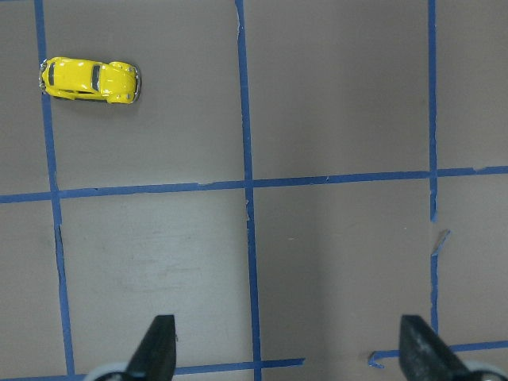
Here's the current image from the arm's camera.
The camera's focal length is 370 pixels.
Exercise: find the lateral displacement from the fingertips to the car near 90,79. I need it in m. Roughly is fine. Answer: left by 0.21 m
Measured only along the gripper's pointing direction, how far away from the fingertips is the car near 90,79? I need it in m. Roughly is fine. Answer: 0.28 m
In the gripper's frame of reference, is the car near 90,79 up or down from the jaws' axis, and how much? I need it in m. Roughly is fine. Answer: up by 0.16 m
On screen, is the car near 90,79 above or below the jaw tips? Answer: above
